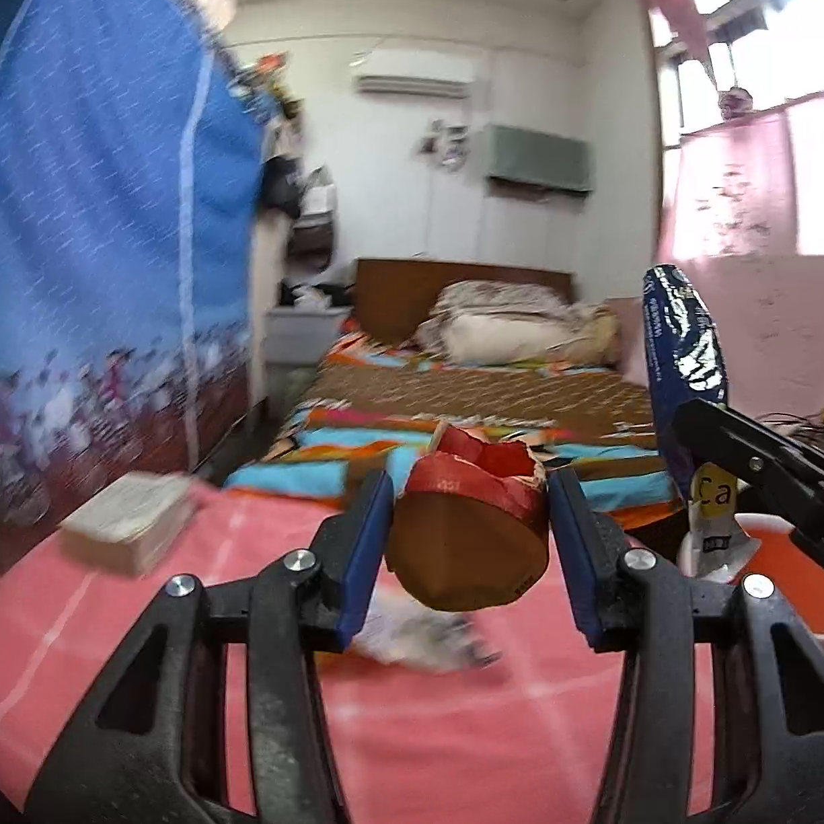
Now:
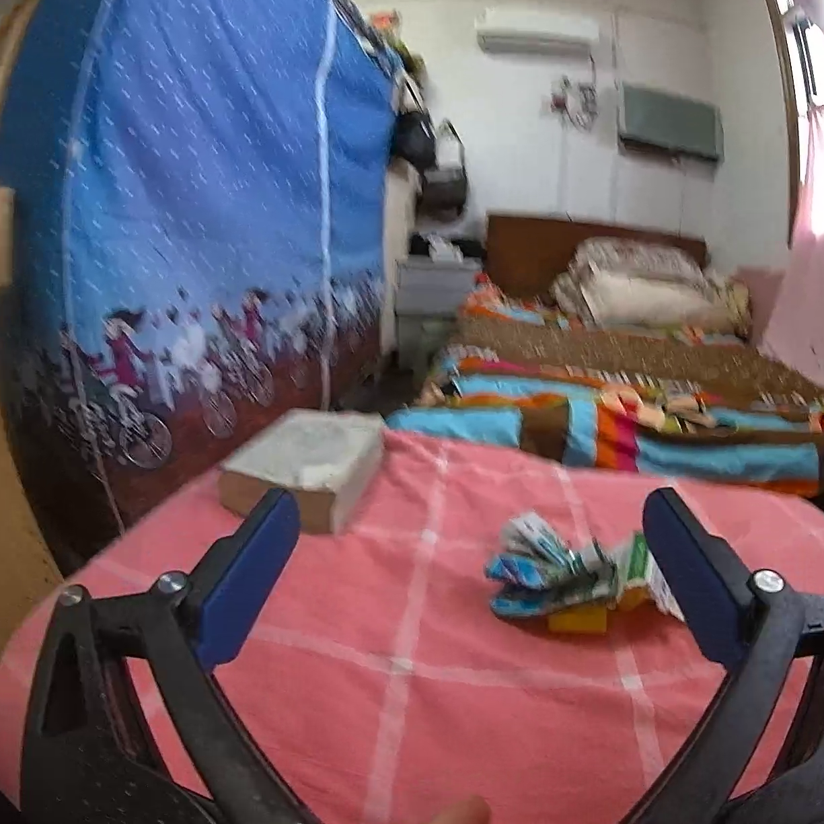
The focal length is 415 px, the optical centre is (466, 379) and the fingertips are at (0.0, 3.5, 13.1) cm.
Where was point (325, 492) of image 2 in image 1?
[123, 544]
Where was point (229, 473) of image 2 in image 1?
[63, 529]
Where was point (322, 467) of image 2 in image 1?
[132, 522]
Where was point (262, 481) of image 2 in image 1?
[85, 536]
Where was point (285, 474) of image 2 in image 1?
[104, 530]
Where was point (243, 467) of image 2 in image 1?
[74, 524]
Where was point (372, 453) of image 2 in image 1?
[178, 510]
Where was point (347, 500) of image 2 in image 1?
[147, 549]
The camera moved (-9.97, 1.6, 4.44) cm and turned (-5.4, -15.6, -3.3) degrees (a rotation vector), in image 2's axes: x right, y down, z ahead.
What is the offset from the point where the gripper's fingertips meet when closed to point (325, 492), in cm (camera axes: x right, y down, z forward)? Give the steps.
Same point in image 1: (123, 544)
Lens distortion: too large to triangulate
Depth by eye ~ 23.5 cm
Right of the camera ~ -8.5 cm
Down from the camera ~ 6.9 cm
From the fingertips = (right, down, depth) - fingertips = (-8.5, 6.9, 23.5) - (0.0, 3.5, 13.1) = (-8.5, 3.4, 10.4) cm
Would closing now pinch that exact spot? no
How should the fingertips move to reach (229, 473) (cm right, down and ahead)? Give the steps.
Same point in image 1: (63, 529)
Lens distortion: too large to triangulate
Depth by eye ~ 23.9 cm
Right of the camera ~ -15.8 cm
Down from the camera ~ 6.3 cm
From the fingertips = (right, down, depth) - fingertips = (-15.8, 6.3, 23.9) - (0.0, 3.5, 13.1) = (-15.8, 2.8, 10.8) cm
Would closing now pinch that exact spot? no
